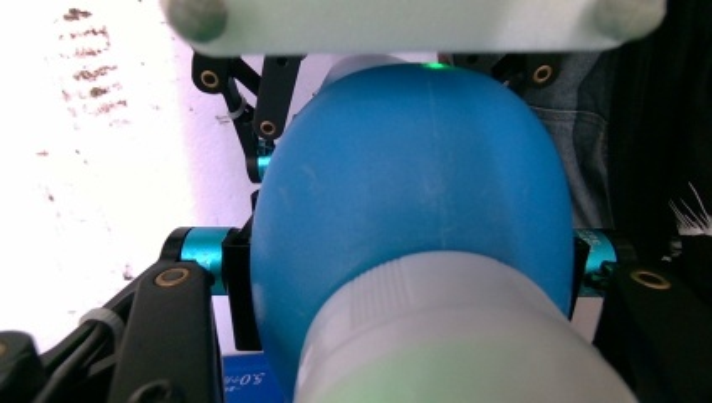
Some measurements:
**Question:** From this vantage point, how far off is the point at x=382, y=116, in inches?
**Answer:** Around 3.0 inches.

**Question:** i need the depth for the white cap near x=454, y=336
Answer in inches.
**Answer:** That's 2.0 inches.

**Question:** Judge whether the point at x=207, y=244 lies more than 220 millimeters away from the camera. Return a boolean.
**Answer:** false

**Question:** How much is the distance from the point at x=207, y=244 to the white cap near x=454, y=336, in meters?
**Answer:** Somewhere around 0.076 meters.

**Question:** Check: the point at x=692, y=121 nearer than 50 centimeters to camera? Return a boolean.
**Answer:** true

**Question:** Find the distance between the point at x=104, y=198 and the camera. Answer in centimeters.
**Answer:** 25.6 centimeters or so.

